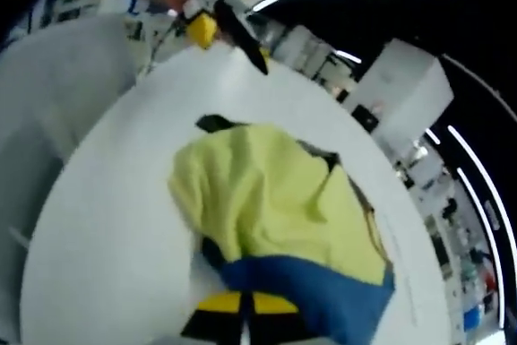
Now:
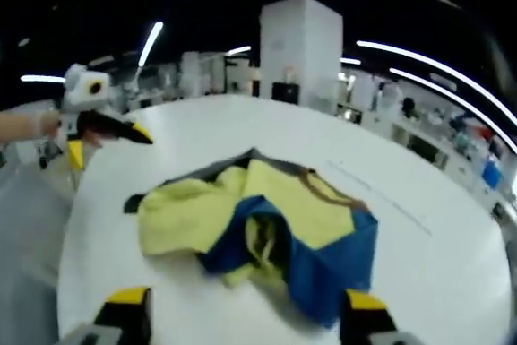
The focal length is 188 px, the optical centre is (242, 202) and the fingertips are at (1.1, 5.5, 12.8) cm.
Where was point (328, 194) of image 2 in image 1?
[375, 239]
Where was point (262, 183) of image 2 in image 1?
[338, 192]
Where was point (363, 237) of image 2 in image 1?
[381, 295]
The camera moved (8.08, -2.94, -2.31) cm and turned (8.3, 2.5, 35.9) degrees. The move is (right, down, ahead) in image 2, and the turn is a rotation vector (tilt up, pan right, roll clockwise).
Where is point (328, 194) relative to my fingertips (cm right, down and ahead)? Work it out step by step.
Match in image 1: (375, 239)
Lens distortion: too large to triangulate
Estimated depth ≈ 29.5 cm
Right of the camera ≈ 14.4 cm
Down from the camera ≈ -1.5 cm
From the fingertips = (right, down, depth) - fingertips = (14.4, -1.5, 29.5) - (1.1, 5.5, 12.8) = (13.3, -7.0, 16.7) cm
Is that point where the fingertips would close? no
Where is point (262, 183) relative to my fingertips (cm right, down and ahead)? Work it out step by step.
Match in image 1: (338, 192)
Lens distortion: too large to triangulate
Estimated depth ≈ 30.4 cm
Right of the camera = (x - centre x) * depth / focal length = (262 - 242) * 30.4 / 188 = 3.2 cm
Down from the camera = (y - centre y) * depth / focal length = (183 - 202) * 30.4 / 188 = -3.1 cm
From the fingertips = (right, down, depth) - fingertips = (3.2, -3.1, 30.4) - (1.1, 5.5, 12.8) = (2.1, -8.6, 17.6) cm
Is that point where the fingertips would close? no
